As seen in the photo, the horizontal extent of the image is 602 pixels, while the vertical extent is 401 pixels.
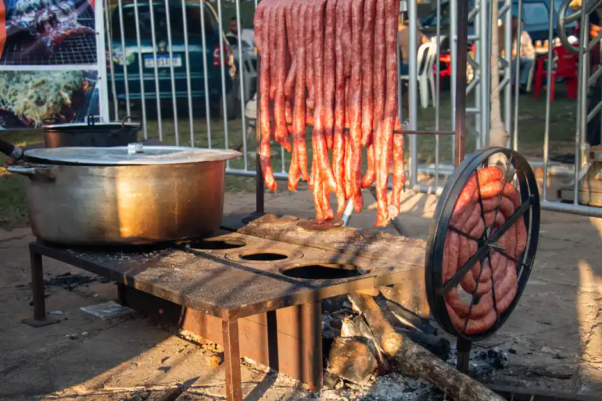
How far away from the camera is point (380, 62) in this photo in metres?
3.74

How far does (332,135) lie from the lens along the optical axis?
4012mm

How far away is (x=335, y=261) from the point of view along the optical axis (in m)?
3.45

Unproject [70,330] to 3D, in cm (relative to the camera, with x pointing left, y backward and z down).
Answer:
(133, -403, 76)

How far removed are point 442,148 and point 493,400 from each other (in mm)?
8146

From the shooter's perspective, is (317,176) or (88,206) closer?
(88,206)

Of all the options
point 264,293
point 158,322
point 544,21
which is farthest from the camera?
point 544,21

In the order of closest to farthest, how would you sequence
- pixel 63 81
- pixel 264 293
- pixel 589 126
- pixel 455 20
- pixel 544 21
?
pixel 264 293, pixel 455 20, pixel 63 81, pixel 589 126, pixel 544 21

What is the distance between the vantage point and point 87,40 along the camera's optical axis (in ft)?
22.9

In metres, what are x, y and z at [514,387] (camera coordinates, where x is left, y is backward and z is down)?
(-0.91, -2.98, 0.80)

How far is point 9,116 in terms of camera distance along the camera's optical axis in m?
6.94

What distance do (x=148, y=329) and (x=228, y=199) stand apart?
375 centimetres

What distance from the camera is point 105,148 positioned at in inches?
158

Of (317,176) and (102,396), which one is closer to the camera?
(102,396)

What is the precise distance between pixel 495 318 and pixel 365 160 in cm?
650

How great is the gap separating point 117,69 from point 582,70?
7.77 metres

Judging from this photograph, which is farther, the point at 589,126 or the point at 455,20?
the point at 589,126

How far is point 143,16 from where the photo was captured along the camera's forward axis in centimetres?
1134

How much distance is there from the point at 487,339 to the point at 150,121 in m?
10.0

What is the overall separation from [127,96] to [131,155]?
12.9 ft

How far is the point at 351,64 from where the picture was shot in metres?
3.86

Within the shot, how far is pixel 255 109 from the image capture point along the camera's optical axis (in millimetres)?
9680

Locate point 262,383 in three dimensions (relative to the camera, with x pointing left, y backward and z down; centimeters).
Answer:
(18, -325, 85)
